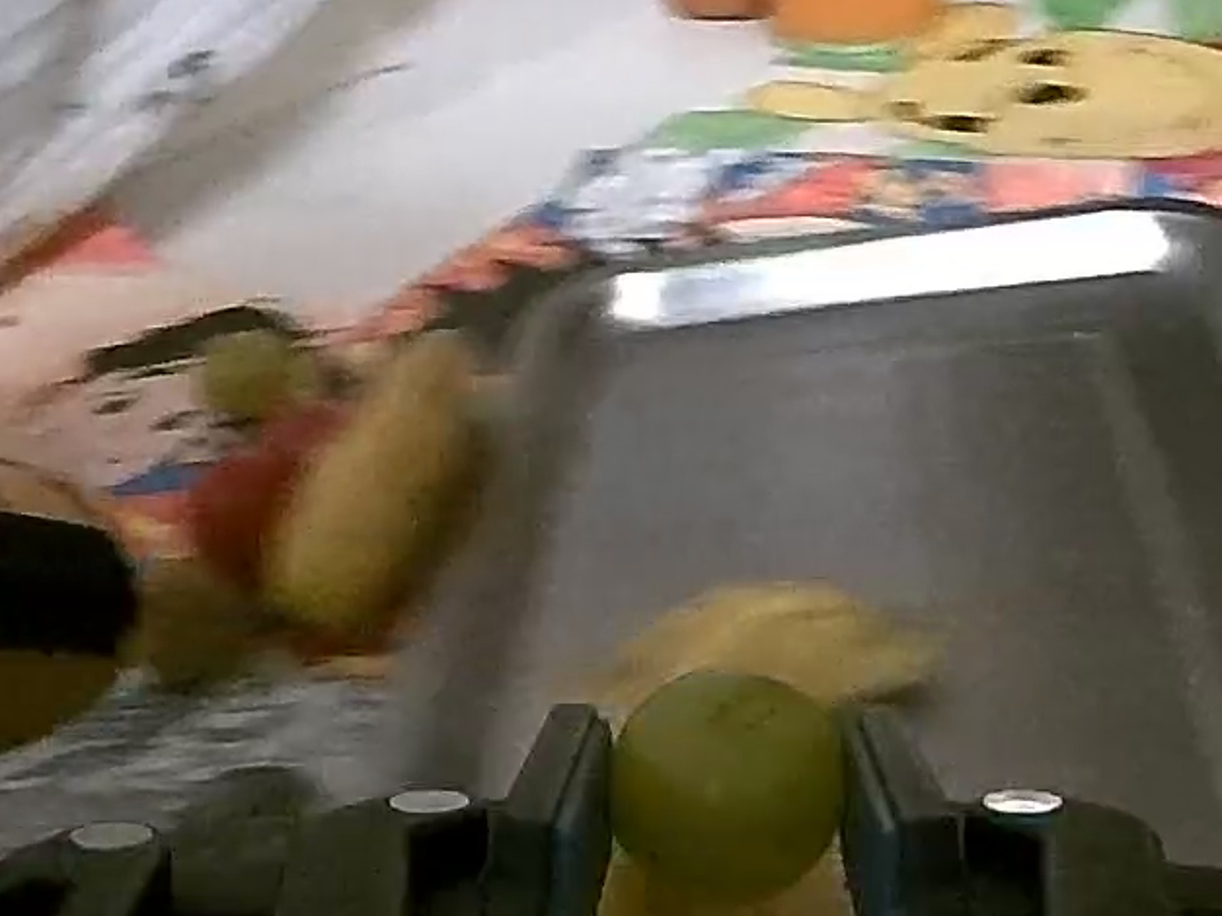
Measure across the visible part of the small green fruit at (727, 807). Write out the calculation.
Real span ≈ 2.2 cm
Edges: (727, 673), (727, 911)
Span in pixels = 911 − 673 = 238 px
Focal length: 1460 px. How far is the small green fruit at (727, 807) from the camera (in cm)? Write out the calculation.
Distance = focal length × real span ÷ span in pixels = 1460 × 2.2 ÷ 238 = 13.5 cm
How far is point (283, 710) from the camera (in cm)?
28.3
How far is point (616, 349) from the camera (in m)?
0.404
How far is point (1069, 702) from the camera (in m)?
0.260
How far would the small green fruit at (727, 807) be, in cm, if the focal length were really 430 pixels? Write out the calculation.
Distance = focal length × real span ÷ span in pixels = 430 × 2.2 ÷ 238 = 4.0 cm
